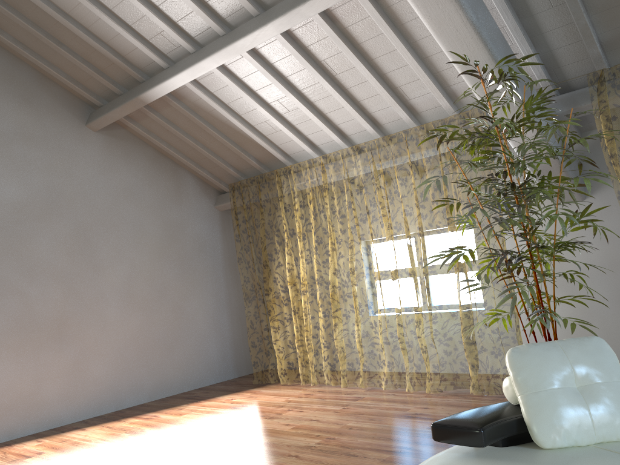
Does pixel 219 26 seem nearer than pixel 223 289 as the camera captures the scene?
Yes

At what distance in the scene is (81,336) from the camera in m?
5.79

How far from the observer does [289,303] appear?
16.3 m

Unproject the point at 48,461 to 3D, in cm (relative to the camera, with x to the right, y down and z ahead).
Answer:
(-208, 181, 426)

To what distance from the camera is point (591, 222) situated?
331 centimetres

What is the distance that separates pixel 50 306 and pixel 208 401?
6.40 feet

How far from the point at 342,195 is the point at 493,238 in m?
4.69

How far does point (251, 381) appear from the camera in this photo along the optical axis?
6.88m

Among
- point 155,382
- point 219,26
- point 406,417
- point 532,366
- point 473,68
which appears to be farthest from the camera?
point 155,382

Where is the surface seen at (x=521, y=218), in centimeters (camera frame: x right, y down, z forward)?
(129, -8, 328)

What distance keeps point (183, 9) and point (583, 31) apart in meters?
3.23

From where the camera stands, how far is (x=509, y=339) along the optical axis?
38.4 ft

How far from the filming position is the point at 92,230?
19.9ft

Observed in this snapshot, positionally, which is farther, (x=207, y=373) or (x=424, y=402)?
(x=207, y=373)

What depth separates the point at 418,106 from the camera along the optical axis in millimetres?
5202

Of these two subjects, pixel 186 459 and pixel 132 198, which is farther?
pixel 132 198

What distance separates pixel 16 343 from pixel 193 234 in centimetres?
252

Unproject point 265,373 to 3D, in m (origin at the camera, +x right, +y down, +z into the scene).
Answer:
(-1.37, 4.35, 16.59)

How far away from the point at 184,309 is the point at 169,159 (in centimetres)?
195

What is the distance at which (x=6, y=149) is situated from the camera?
5.49 meters

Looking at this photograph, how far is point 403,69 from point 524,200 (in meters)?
1.97

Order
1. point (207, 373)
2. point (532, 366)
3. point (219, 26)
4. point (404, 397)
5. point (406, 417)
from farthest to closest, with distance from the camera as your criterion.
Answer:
1. point (207, 373)
2. point (404, 397)
3. point (219, 26)
4. point (406, 417)
5. point (532, 366)

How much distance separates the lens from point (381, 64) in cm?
480
